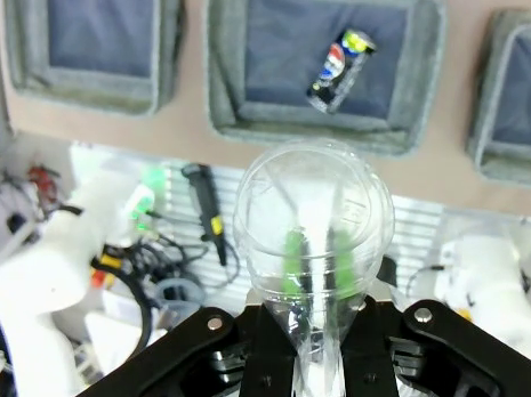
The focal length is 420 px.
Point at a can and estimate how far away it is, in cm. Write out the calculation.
Location: (353, 47)
Edge pixels: (315, 108), (362, 32)
Apparent size = √((362 - 315)² + (108 - 32)²) = 89 px
Real size ≈ 11.8 cm
Distance from the camera = focal length · real size / apparent size = 420 · 11.8 / 89 = 55.7 cm
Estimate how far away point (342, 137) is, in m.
0.569
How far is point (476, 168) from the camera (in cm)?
52.4
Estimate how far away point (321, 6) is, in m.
0.531
